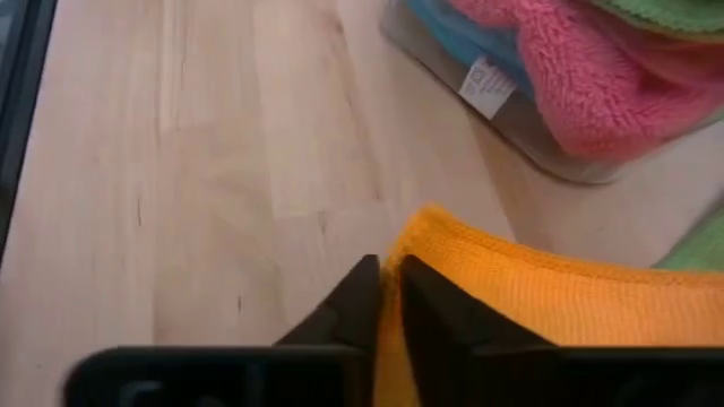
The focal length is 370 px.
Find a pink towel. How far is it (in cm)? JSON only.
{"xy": [617, 111], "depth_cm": 11.6}
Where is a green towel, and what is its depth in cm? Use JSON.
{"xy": [697, 253], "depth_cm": 13.4}
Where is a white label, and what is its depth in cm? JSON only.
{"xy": [487, 89], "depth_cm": 15.6}
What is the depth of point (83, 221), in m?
0.14
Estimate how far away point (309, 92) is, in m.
0.17
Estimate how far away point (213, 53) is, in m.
0.18
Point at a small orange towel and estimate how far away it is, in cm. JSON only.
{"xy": [586, 303], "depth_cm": 12.3}
